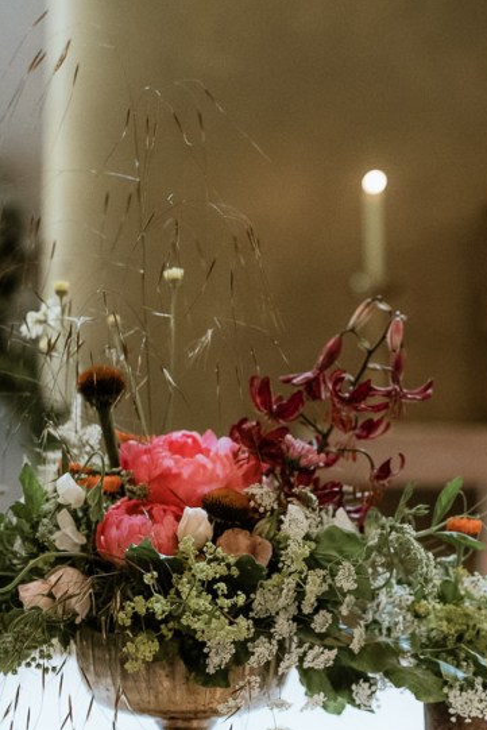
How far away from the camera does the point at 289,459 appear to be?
1.59m

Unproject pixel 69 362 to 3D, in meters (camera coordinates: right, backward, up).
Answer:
(-0.17, -1.75, 0.00)

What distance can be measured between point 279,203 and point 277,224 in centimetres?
6

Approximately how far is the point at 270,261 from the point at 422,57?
728mm

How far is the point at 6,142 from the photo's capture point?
4595mm

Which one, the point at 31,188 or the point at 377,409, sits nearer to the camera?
the point at 377,409

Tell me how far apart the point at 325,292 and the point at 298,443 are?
3.27 m

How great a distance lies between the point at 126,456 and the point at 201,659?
21 cm

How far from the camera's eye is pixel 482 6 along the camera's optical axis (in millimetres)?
4860

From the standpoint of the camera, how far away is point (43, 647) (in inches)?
62.2

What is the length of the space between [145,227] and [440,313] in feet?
10.5

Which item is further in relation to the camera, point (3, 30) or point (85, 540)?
point (3, 30)

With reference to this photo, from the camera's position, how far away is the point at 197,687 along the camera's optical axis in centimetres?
160

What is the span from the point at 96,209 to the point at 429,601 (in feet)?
9.74

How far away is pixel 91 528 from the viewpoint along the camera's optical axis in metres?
1.59

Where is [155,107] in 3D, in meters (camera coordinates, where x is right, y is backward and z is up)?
(-0.18, -3.52, 0.52)

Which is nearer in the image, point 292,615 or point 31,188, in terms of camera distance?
point 292,615

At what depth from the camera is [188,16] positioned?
4.84m

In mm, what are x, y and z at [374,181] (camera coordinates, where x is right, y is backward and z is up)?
(309, -4085, 434)

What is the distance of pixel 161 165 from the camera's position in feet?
10.1

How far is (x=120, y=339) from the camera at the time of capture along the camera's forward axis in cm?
166
